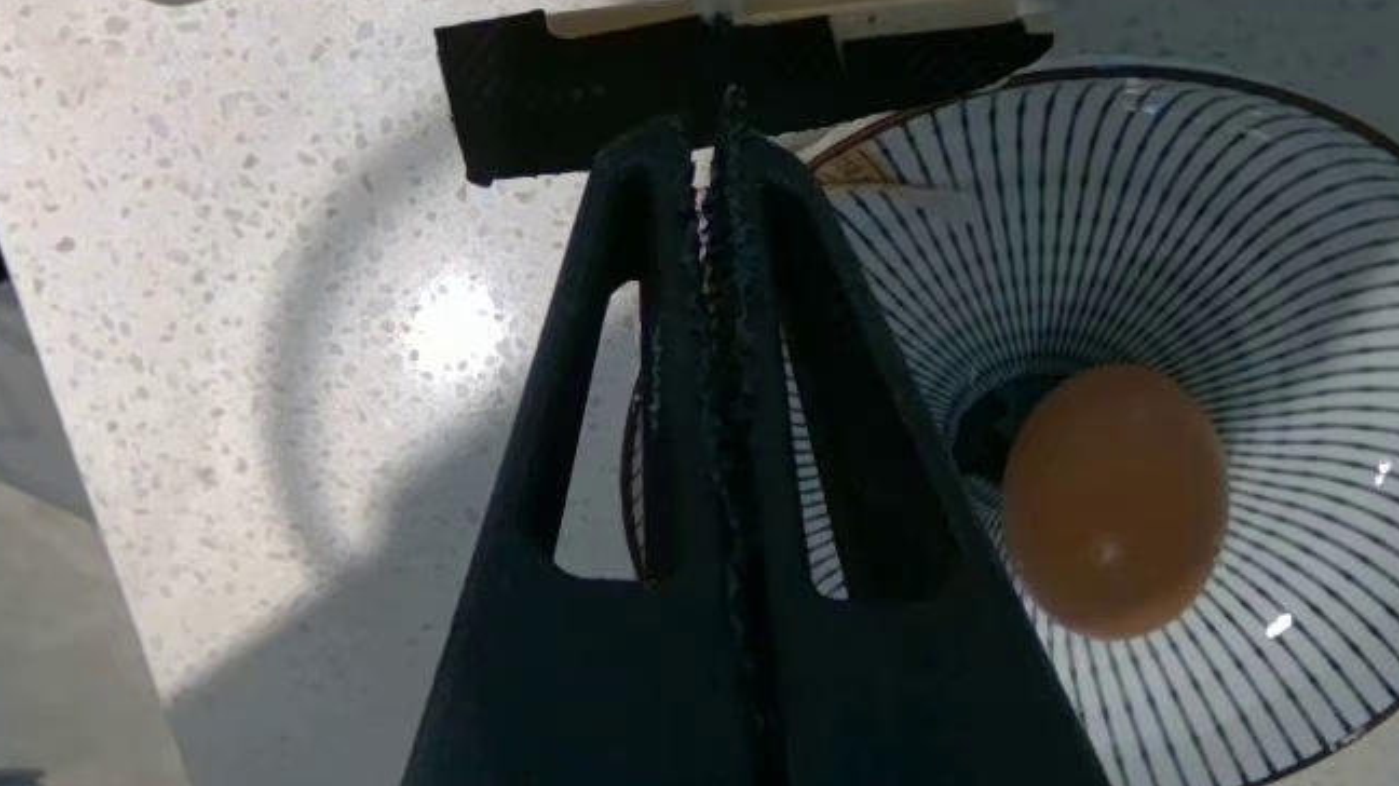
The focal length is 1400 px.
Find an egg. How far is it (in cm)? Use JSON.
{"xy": [1119, 469], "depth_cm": 25.0}
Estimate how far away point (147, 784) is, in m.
1.583
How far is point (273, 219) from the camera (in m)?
0.310
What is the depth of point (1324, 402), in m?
0.270
